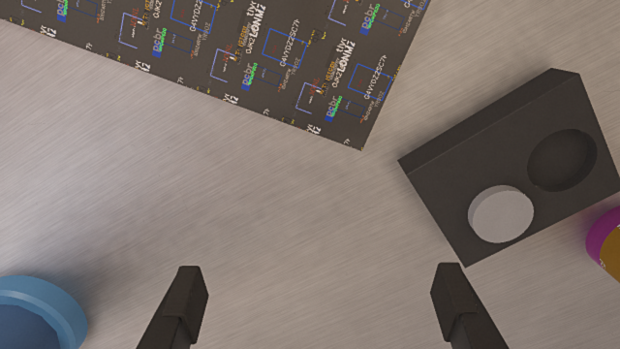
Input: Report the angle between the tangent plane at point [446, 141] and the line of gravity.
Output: Around 0 deg.
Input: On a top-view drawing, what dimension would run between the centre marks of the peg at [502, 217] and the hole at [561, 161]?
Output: Around 47 millimeters.
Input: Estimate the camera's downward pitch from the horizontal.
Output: Around 67 deg.
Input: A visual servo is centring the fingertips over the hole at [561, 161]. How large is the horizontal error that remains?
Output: Around 149 millimeters.
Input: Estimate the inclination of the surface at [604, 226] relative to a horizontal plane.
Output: Around 90 deg.
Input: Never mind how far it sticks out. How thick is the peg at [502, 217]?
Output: Around 37 millimeters.
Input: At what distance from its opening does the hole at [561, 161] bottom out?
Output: Around 8 millimeters.
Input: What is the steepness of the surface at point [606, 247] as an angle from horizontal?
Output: Around 90 deg.
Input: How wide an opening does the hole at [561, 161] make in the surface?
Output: Around 41 millimeters.
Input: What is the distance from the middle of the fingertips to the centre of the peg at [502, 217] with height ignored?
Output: Around 118 millimeters.
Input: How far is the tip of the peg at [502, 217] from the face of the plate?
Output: Around 8 millimeters.
